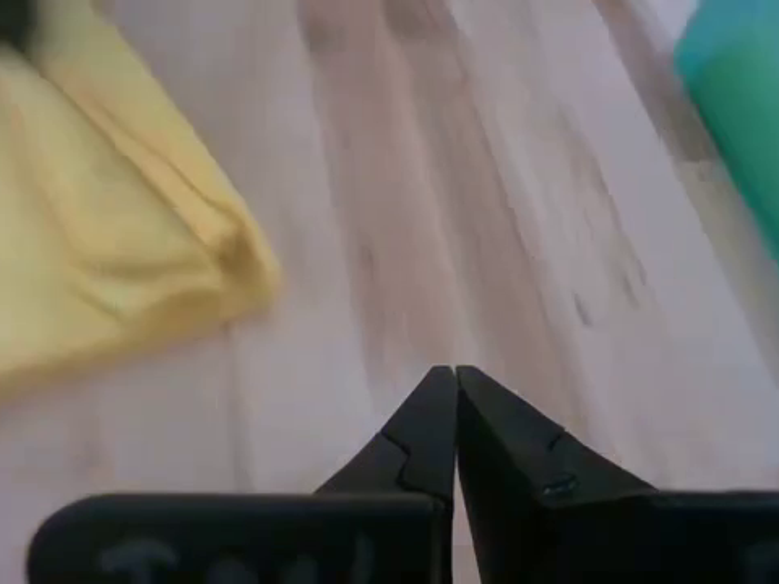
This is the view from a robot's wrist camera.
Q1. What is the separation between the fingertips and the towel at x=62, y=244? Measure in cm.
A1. 15.2

